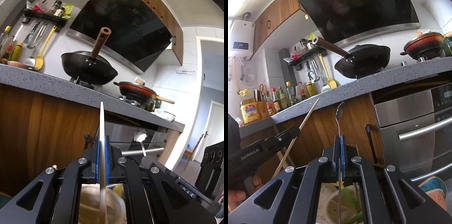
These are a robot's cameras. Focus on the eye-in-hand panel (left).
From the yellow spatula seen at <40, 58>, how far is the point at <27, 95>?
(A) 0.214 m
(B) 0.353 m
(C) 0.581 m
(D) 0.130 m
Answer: C
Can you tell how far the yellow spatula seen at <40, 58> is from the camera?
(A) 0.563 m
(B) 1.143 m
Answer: A
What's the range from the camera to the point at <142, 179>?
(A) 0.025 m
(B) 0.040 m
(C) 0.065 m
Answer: C
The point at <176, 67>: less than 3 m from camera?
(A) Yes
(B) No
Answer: A
